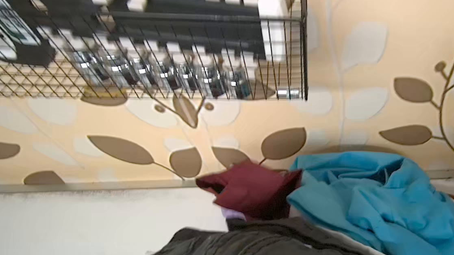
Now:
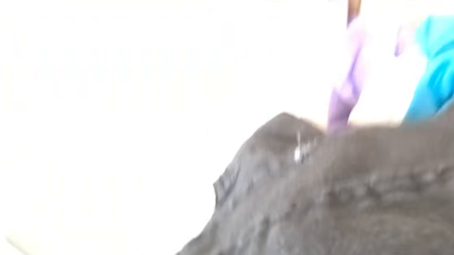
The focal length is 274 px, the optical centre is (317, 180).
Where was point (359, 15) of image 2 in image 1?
hidden
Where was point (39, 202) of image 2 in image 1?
out of view
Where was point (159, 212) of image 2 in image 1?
out of view
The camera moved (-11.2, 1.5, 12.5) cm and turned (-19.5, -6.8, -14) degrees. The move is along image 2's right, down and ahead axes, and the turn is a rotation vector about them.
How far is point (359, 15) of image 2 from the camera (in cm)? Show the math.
In image 1: hidden, so can't triangulate
Depth ≈ 46.6 cm
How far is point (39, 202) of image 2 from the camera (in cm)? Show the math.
In image 1: out of view, so can't triangulate
Depth ≈ 37.5 cm
